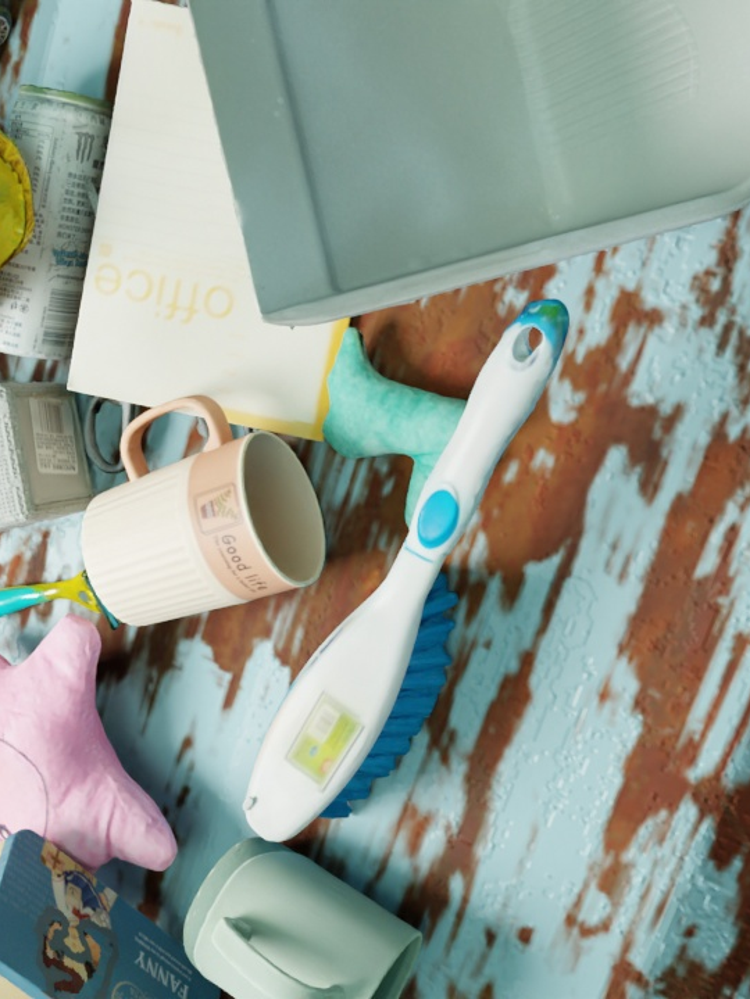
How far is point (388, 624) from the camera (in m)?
0.585
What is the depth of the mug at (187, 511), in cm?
68.0
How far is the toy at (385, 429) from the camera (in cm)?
65.1
